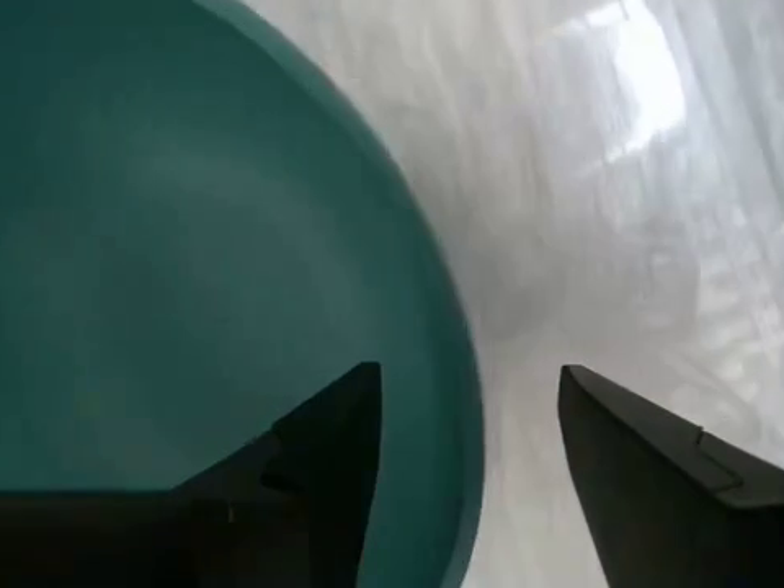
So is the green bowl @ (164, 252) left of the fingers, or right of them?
Left

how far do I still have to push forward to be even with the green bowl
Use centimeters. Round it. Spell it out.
Four centimetres

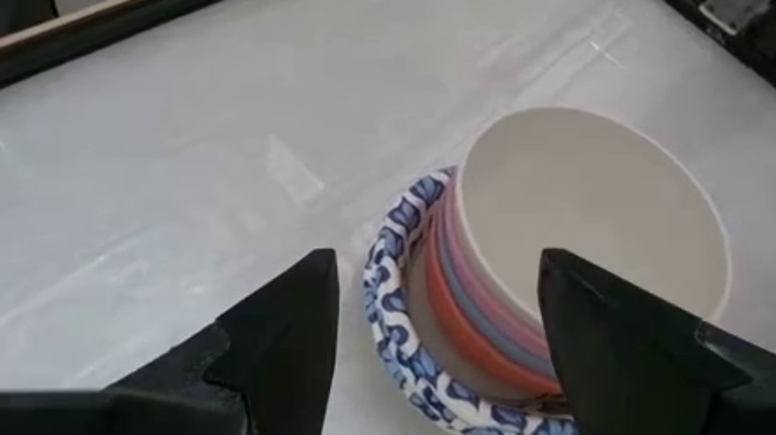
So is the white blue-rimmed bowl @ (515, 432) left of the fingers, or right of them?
Right

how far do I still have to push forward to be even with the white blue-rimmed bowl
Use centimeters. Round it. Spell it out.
Ten centimetres

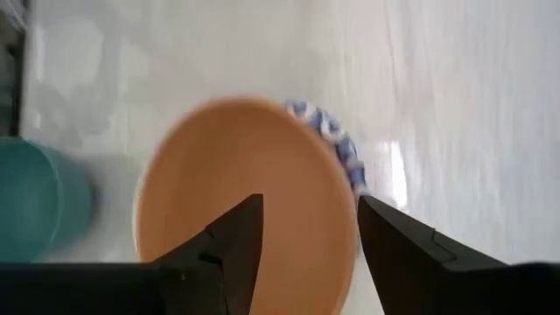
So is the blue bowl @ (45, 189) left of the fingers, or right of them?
Left

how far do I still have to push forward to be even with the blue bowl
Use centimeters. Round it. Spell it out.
Twenty-four centimetres

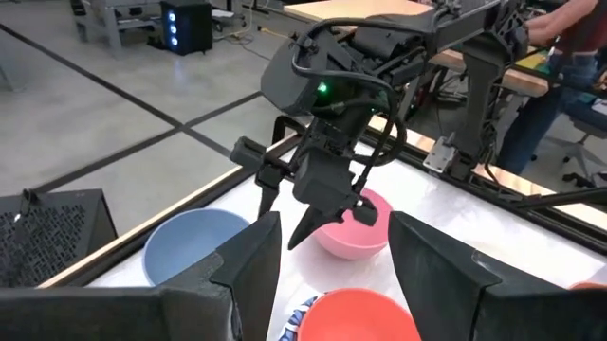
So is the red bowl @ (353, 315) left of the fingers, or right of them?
Right

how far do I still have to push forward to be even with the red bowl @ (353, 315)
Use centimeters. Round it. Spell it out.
Twenty centimetres

